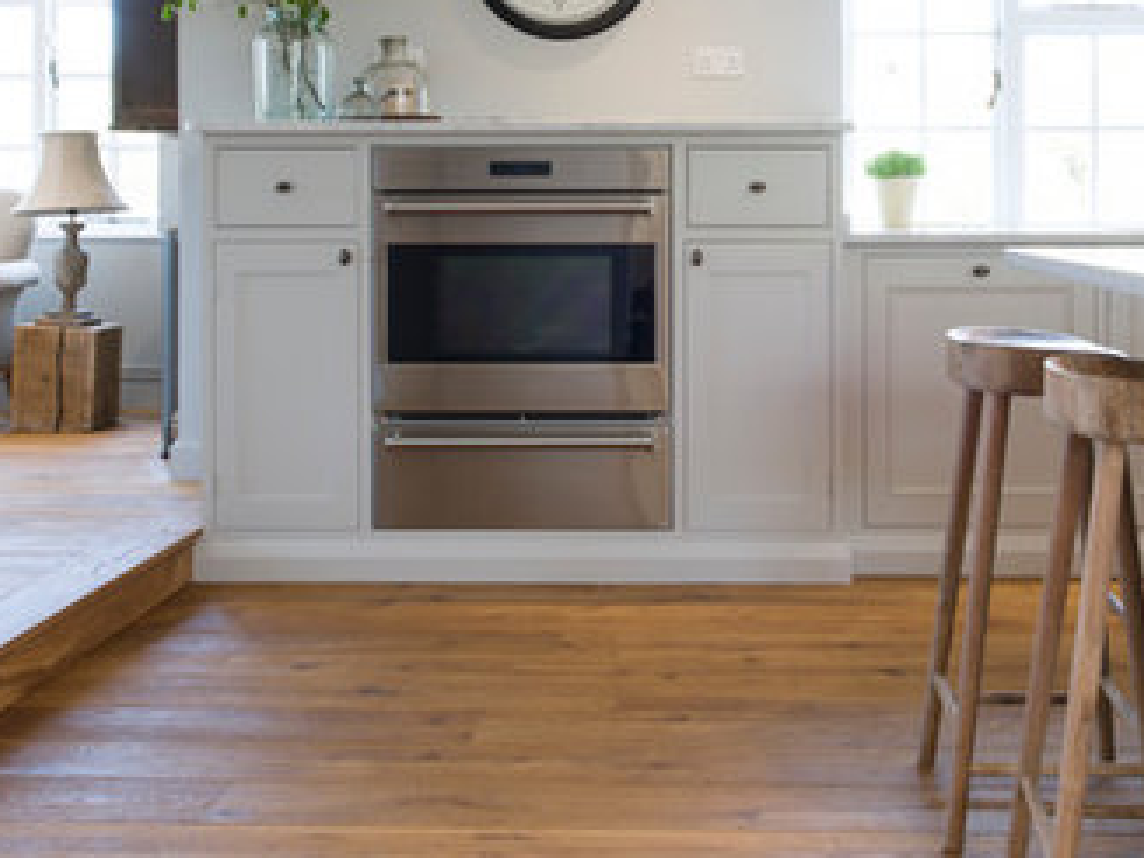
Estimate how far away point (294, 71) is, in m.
4.36
